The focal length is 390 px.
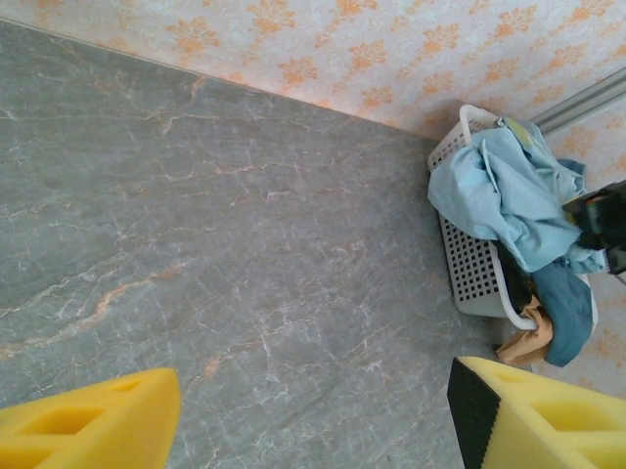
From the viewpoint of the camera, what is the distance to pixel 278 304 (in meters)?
0.426

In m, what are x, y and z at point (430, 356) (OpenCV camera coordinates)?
(0.169, 0.167, 0.529)

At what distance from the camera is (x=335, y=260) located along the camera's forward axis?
490 mm

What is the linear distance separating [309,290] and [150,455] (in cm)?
37.5

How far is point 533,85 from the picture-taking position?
2.045 feet

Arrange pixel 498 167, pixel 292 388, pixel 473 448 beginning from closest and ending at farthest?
pixel 473 448 < pixel 292 388 < pixel 498 167

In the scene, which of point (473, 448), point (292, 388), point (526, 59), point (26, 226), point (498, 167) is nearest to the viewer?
point (473, 448)

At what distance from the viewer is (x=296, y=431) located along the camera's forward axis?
391 mm

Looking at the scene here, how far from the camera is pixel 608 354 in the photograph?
0.627m

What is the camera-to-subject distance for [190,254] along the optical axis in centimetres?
39.0

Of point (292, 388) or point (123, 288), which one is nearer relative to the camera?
point (123, 288)

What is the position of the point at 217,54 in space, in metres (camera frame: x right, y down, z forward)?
(-0.110, -0.221, 0.465)

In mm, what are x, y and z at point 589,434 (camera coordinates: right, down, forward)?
(46, 32, 62)

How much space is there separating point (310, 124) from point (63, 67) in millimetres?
300

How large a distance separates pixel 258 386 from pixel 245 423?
35mm

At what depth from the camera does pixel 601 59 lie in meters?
0.585

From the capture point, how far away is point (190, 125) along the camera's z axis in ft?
1.439

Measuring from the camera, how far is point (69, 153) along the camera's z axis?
35.8cm

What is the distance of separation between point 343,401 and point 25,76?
461 mm

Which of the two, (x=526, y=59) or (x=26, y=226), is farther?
(x=526, y=59)

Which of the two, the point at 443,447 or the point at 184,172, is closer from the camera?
the point at 184,172

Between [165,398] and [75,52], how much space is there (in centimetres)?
43.1

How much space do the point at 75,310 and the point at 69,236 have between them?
6.5 centimetres
